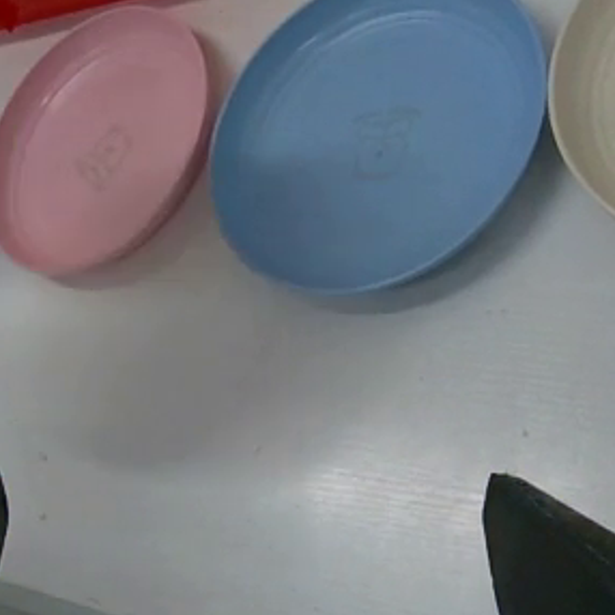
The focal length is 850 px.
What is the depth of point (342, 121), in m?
0.492
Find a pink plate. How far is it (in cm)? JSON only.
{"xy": [97, 138], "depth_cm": 59.8}
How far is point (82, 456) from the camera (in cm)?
53.1
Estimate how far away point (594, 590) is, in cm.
9.8
